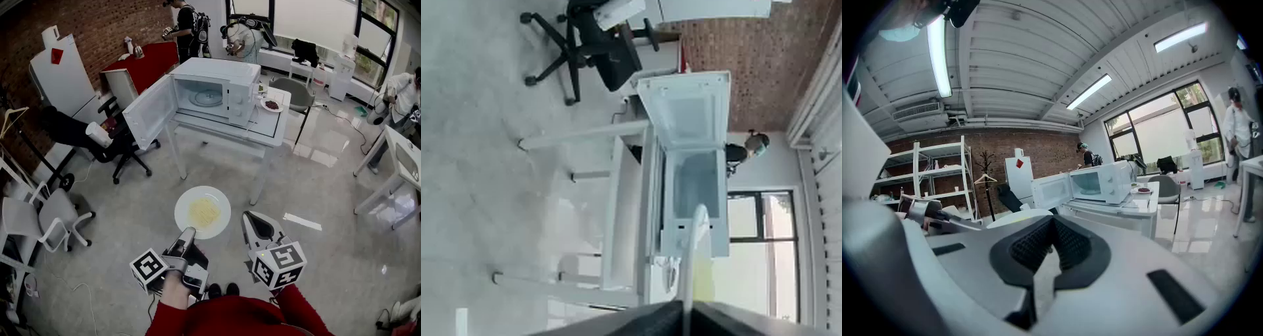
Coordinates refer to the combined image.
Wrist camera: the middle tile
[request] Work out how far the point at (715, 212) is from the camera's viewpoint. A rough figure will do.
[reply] About 0.7 meters.
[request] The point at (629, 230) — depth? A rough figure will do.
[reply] Looks like 0.9 meters.
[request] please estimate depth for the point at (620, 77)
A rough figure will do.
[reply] Depth: 1.2 meters.
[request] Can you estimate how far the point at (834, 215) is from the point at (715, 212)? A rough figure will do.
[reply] It's about 2.9 meters.
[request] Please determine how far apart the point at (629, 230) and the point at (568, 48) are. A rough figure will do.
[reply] I'd say 1.1 meters.
